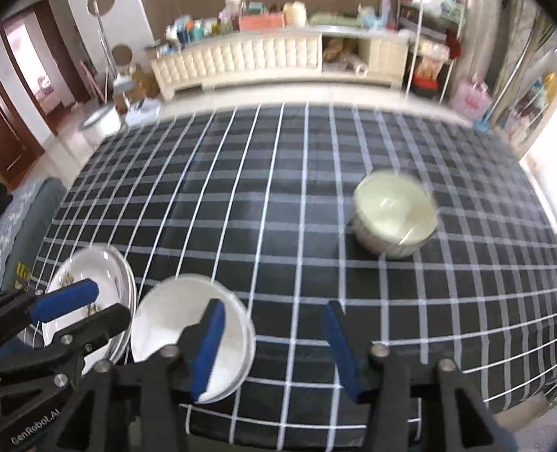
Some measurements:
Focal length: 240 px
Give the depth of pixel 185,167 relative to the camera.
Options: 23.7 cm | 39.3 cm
39.3 cm
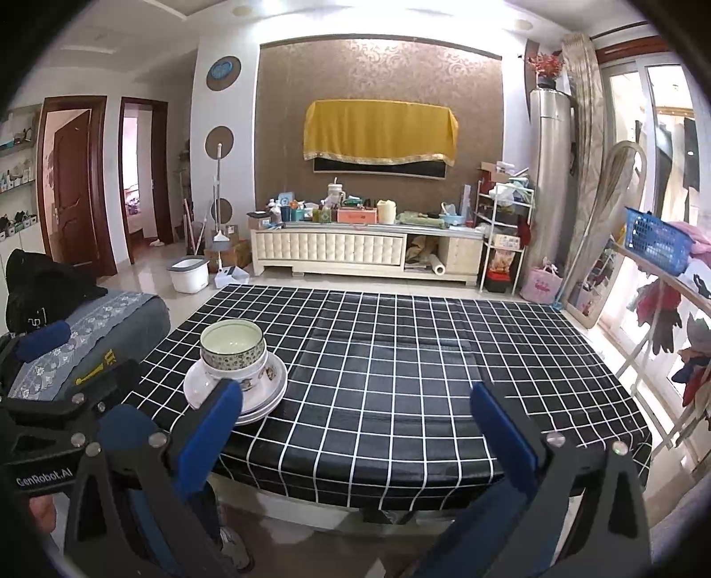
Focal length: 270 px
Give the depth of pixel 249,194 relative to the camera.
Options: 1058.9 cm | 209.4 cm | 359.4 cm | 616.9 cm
209.4 cm
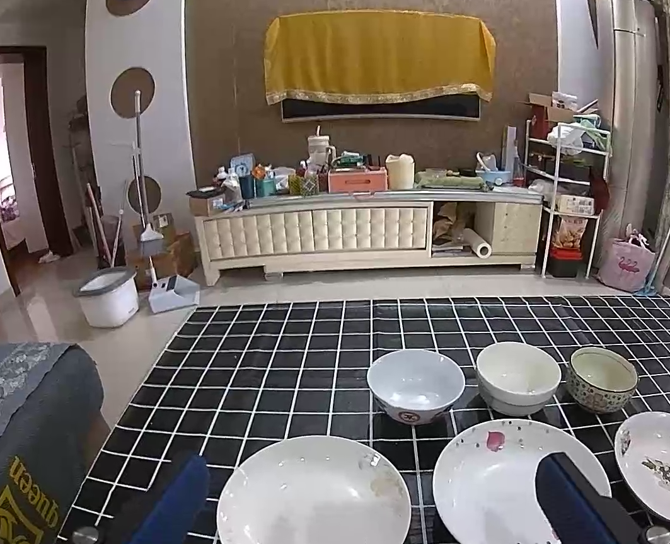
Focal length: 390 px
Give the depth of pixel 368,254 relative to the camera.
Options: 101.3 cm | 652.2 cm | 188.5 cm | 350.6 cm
188.5 cm
